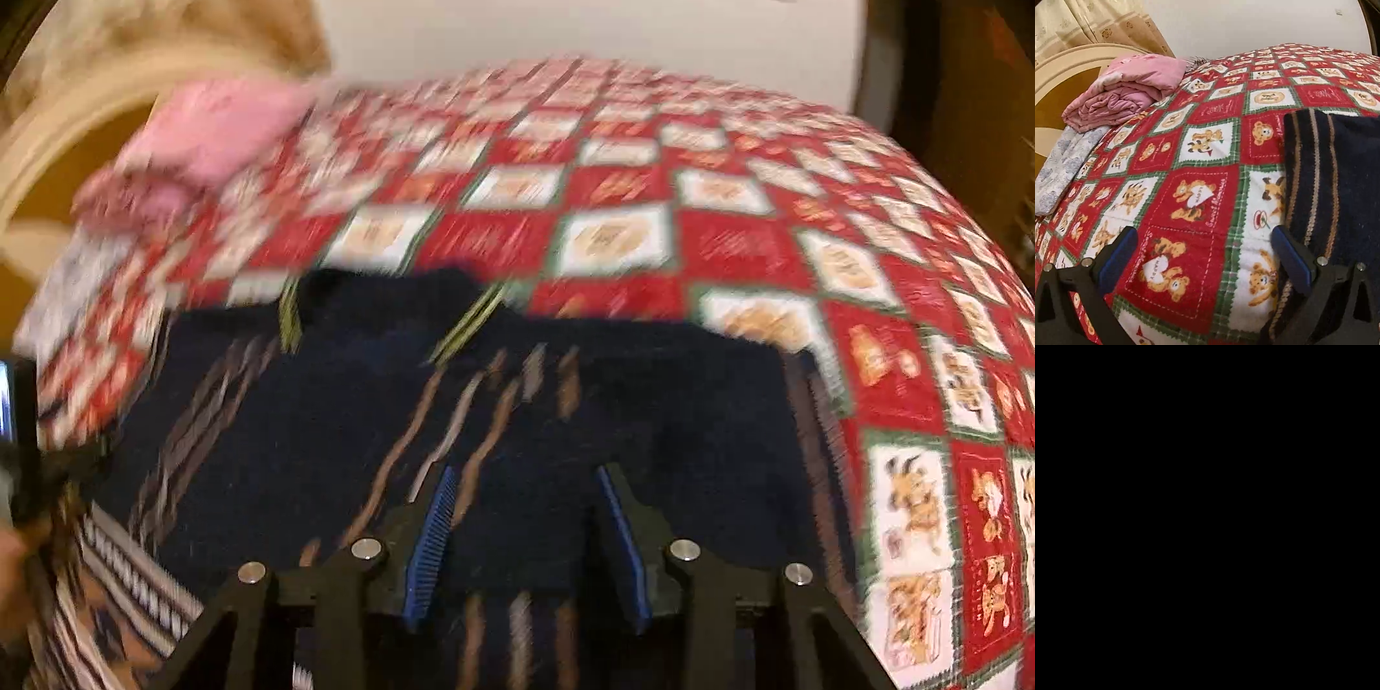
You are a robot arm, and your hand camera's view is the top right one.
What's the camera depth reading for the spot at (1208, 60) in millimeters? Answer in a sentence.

The spot at (1208, 60) has a depth from the camera of 940 millimeters.

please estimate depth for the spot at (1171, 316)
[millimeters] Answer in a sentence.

In camera coordinates, the spot at (1171, 316) has a depth of 82 millimeters.

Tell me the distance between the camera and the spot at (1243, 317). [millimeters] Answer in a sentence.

The camera is separated from the spot at (1243, 317) by 71 millimeters.

